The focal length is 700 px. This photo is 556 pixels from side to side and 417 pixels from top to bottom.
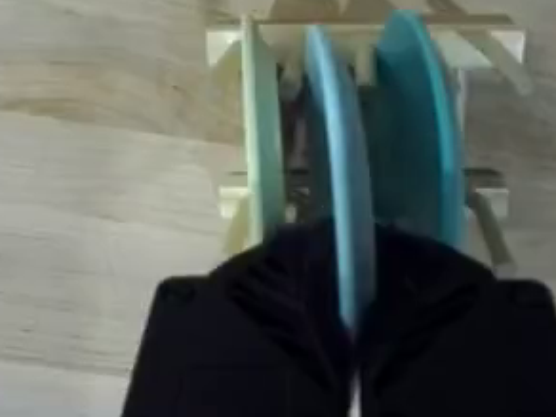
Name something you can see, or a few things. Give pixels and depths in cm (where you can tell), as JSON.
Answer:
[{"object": "teal plate", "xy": [410, 124], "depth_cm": 21.2}, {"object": "dish rack", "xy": [368, 33]}, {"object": "cream-yellow plate", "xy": [259, 124]}, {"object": "pale blue plate", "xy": [343, 183]}]

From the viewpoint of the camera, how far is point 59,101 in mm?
312

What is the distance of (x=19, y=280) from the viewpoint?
354 millimetres

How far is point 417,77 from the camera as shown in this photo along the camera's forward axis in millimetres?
206

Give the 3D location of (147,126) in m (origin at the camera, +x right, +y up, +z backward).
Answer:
(-0.057, 0.036, -0.313)

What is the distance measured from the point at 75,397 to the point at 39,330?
0.142 ft

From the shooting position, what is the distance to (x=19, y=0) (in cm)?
29.6

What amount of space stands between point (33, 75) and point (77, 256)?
88 millimetres

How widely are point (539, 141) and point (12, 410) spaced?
30.4cm

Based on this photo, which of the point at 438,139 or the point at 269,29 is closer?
the point at 438,139

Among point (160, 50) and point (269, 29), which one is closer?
point (269, 29)

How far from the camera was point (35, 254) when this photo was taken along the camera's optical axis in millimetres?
347

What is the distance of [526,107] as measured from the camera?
0.951ft

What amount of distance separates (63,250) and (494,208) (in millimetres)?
202

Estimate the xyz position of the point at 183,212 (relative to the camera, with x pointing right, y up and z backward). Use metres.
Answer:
(-0.043, -0.002, -0.329)

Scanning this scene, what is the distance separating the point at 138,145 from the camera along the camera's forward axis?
317mm

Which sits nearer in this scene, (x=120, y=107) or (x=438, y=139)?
(x=438, y=139)

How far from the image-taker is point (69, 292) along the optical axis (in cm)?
35.4
